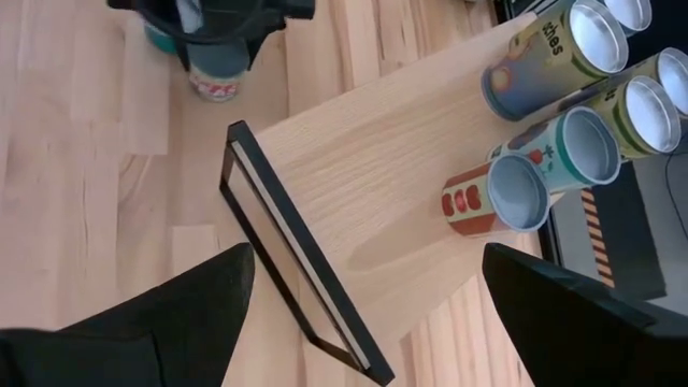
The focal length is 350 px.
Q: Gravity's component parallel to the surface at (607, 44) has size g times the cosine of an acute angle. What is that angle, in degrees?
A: 89
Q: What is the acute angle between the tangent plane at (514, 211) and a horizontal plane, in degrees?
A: 8
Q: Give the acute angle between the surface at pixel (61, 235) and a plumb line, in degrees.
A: 90
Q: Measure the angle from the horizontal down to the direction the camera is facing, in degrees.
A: 66
